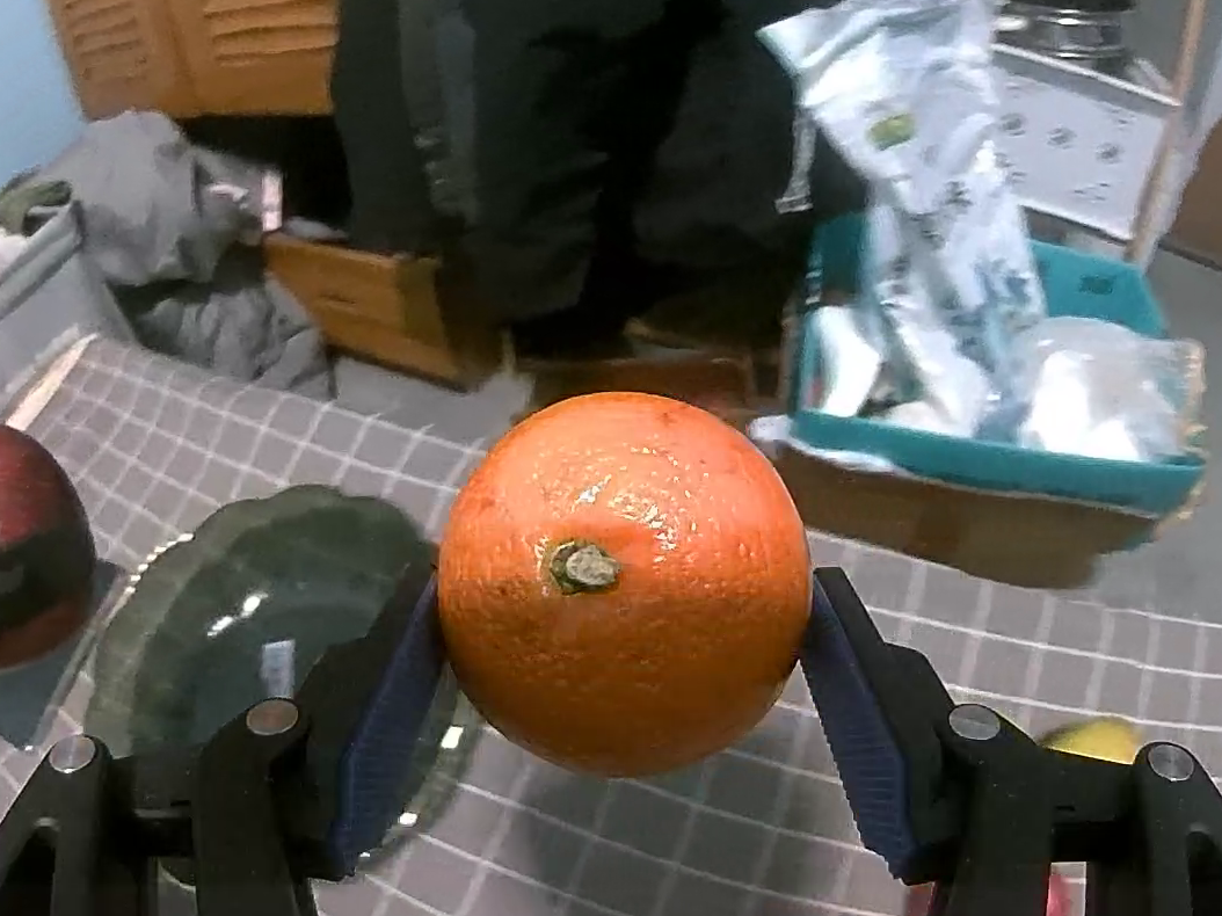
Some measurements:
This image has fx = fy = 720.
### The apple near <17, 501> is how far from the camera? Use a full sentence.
The depth of the apple near <17, 501> is 12.9 cm.

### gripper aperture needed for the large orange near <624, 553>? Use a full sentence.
The large orange near <624, 553> has a width of 5.5 cm.

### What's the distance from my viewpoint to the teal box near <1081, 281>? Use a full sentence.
Measured from the camera, the teal box near <1081, 281> is 61.1 cm away.

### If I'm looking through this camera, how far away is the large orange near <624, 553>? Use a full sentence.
From where the picture was taken, the large orange near <624, 553> is about 9.2 cm away.

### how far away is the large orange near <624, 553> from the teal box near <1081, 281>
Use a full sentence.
Going straight from the teal box near <1081, 281> to the large orange near <624, 553> covers 71.1 cm.

